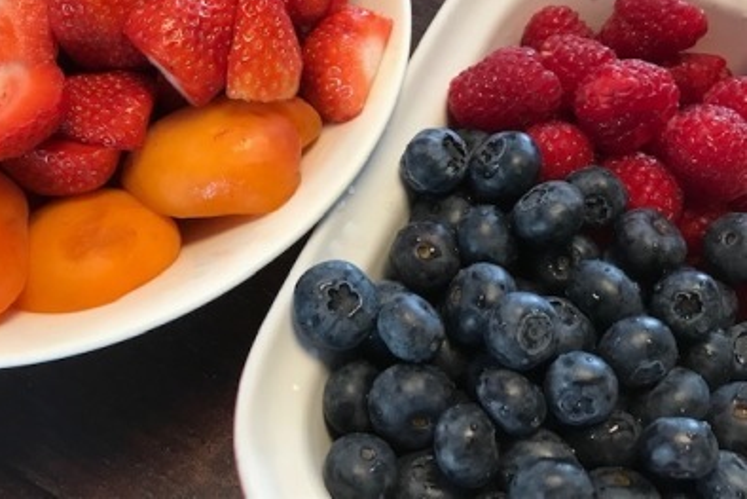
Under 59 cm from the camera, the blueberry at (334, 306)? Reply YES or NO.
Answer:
YES
